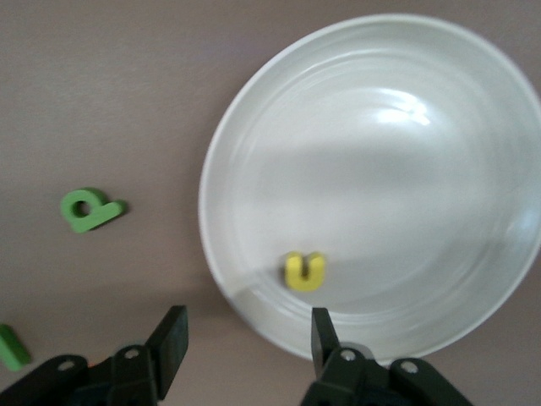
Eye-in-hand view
### Please give the three-axis offset from the jaws to the beige plate at (473,126). No need to be exact. Spell it out.
Thirteen centimetres right, ten centimetres up and four centimetres forward.

